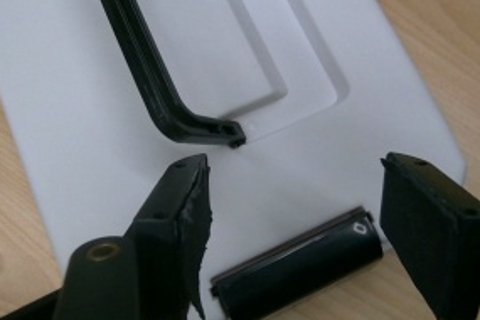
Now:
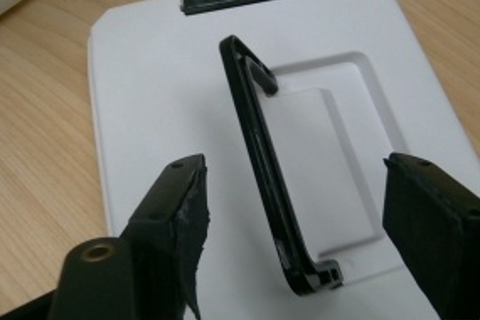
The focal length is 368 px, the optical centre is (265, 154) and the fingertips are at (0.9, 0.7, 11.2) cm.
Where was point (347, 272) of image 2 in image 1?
[251, 132]
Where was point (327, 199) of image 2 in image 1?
[222, 65]
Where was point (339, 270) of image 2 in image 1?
[239, 129]
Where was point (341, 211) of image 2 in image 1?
[237, 74]
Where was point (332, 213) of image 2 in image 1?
[229, 77]
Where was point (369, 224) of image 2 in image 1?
[267, 84]
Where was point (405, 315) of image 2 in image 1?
[309, 163]
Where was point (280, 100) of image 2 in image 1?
out of view
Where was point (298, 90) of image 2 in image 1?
out of view
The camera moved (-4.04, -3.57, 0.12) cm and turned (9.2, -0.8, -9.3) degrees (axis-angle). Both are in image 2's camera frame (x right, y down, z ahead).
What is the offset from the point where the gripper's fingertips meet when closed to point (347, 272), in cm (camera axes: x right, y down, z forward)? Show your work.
Same point in image 1: (251, 132)
Lens distortion: small
Without the rotation = (251, 132) rotated by (-9.2, 0.8, 9.3) degrees = (255, 189)
Shift in x = 255 - 347 = -92 px
Pixels from centre = 255 - 265 = -10 px
Depth = (focal length * move right - pixels from centre * move ahead) / shift = (368 * (-4.04) - (-10) * 0.12) / (-92) = (-1486.72 - (-1.2)) / (-92) = -1485.52 / (-92) = 16.1 cm
Right of the camera = (x - centre x) * depth / focal length = (347 - 265) * 16.1 / 368 = 3.6 cm
Down from the camera = (y - centre y) * depth / focal length = (272 - 154) * 16.1 / 368 = 5.2 cm
From the fingertips = (right, down, depth) - fingertips = (3.6, 5.2, 16.1) - (0.9, 0.7, 11.2) = (2.7, 4.5, 4.9) cm
Would closing now pinch that exact spot? no
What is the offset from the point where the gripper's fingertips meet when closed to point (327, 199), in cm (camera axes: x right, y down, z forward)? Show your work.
Same point in image 1: (222, 65)
Lens distortion: small
Without the rotation = (222, 65) rotated by (-9.2, 0.8, 9.3) degrees = (238, 120)
Shift in x = 238 - 327 = -89 px
Pixels from centre = 238 - 265 = -27 px
Depth = (focal length * move right - pixels from centre * move ahead) / shift = (368 * (-4.04) - (-27) * 0.12) / (-89) = (-1486.72 - (-3.24)) / (-89) = -1483.48 / (-89) = 16.7 cm
Right of the camera = (x - centre x) * depth / focal length = (327 - 265) * 16.7 / 368 = 2.8 cm
Down from the camera = (y - centre y) * depth / focal length = (199 - 154) * 16.7 / 368 = 2.0 cm
From the fingertips = (right, down, depth) - fingertips = (2.8, 2.0, 16.7) - (0.9, 0.7, 11.2) = (1.9, 1.3, 5.5) cm
Would closing now pinch that exact spot? no
